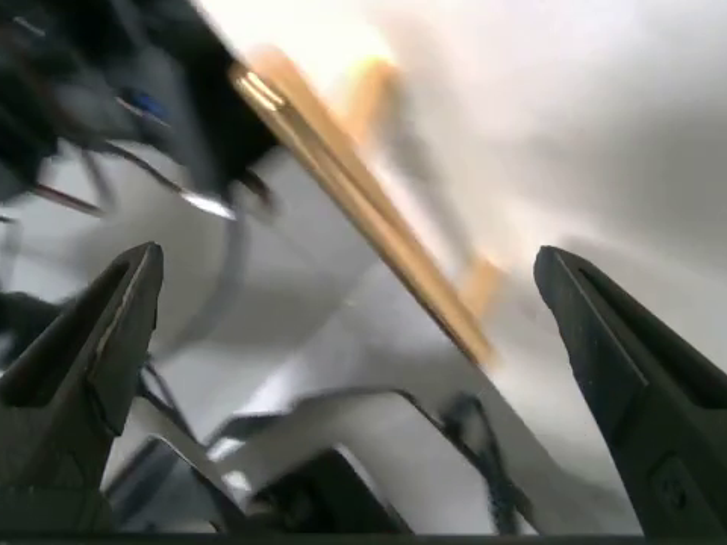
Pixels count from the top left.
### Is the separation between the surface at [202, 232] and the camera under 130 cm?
yep

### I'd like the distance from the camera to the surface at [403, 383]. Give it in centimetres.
88 cm

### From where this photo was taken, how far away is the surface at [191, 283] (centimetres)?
75 cm

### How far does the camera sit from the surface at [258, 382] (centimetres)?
97 cm

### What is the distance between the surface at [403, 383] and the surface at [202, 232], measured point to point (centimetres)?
43 cm

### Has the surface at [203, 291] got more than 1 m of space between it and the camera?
nope

